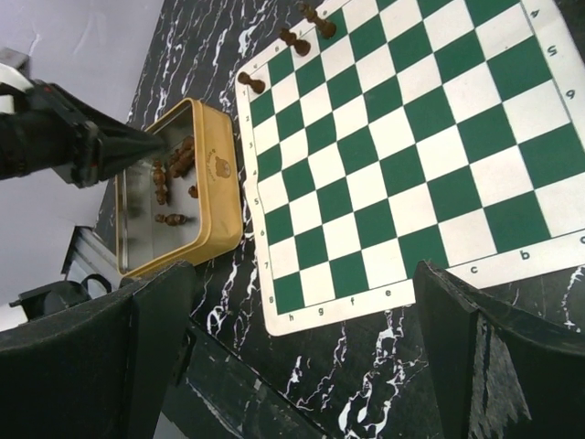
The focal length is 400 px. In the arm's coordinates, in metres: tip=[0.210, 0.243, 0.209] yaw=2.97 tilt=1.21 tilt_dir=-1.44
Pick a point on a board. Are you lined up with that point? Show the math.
Board: at (436, 153)
Where the gripper would land, going straight down: (468, 292)
Offset right in the picture ≈ -0.015 m
Offset up in the picture ≈ 0.114 m
Picture right, in the arm's axes = (cos(yaw), sin(yaw)) = (cos(2.97), sin(2.97)) = (-0.985, 0.171)
Picture up, in the arm's axes = (-sin(yaw), cos(yaw)) = (-0.171, -0.985)
Move = offset right · picture right + offset up · picture up = -0.015 · (-0.985, 0.171) + 0.114 · (-0.171, -0.985) = (-0.005, -0.115) m
New position = tip + move = (0.210, 0.243) + (-0.005, -0.115) = (0.205, 0.128) m
Distance to move = √((-0.005)² + (-0.115)²) = 0.115 m
Lined up (within 0.02 m)? 0.115 ≥ 0.02, so no
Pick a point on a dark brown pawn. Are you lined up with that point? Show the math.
Dark brown pawn: at (288, 37)
Where the gripper would land, going straight down: (468, 292)
Offset right in the picture ≈ -0.149 m
Offset up in the picture ≈ 0.270 m
Picture right, in the arm's axes = (cos(yaw), sin(yaw)) = (cos(2.97), sin(2.97)) = (-0.985, 0.171)
Picture up, in the arm's axes = (-sin(yaw), cos(yaw)) = (-0.171, -0.985)
Move = offset right · picture right + offset up · picture up = -0.149 · (-0.985, 0.171) + 0.270 · (-0.171, -0.985) = (0.101, -0.291) m
New position = tip + move = (0.210, 0.243) + (0.101, -0.291) = (0.311, -0.048) m
Distance to move = √(0.101² + (-0.291)²) = 0.308 m
Lined up (within 0.02 m)? 0.308 ≥ 0.02, so no
